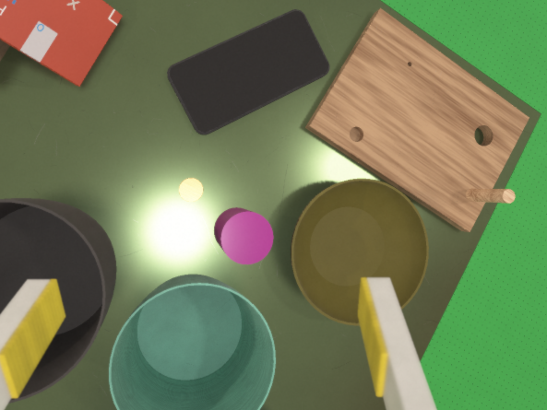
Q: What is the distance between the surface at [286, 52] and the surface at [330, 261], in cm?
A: ~20.3 centimeters
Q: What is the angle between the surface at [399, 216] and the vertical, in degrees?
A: ~38°
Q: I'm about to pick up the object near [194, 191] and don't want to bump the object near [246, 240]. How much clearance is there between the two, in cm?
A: ~2.4 centimeters
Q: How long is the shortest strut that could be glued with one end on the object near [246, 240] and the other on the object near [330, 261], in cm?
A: ~2.3 centimeters
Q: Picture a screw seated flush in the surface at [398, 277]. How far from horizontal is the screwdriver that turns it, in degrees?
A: ~40°
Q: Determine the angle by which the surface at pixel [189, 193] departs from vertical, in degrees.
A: ~90°
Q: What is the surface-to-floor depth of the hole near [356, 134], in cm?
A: ~0.9 centimeters
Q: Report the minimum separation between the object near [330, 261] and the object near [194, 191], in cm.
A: ~8.9 centimeters
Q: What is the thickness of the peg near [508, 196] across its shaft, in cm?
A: ~1.3 centimeters
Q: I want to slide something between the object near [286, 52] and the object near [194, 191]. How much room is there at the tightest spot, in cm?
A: ~4.0 centimeters
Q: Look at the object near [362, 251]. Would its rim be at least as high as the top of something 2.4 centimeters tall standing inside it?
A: yep
